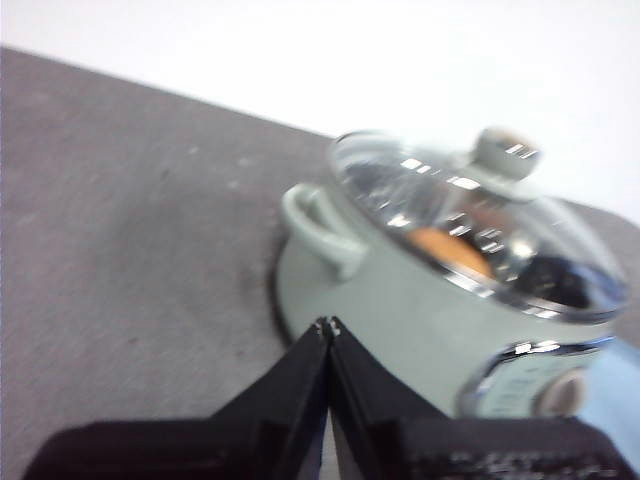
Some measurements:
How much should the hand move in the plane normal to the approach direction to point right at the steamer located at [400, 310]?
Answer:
right 4.3 centimeters / down 6.0 centimeters
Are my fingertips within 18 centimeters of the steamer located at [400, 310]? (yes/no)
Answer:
yes
